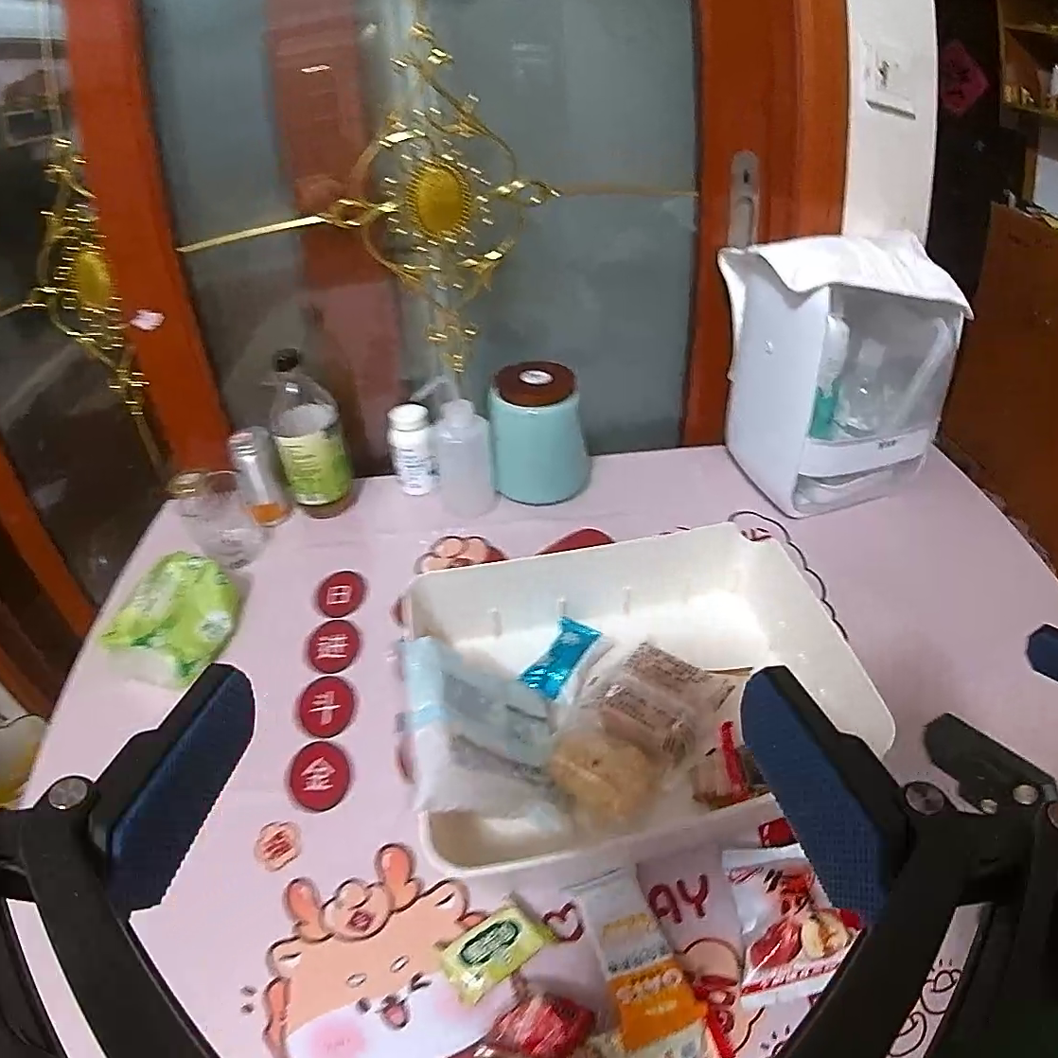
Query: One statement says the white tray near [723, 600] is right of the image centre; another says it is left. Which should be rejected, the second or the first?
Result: The second.
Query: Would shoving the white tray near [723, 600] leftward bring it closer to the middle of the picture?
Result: Yes.
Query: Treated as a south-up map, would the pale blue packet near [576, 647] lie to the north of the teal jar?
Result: Yes.
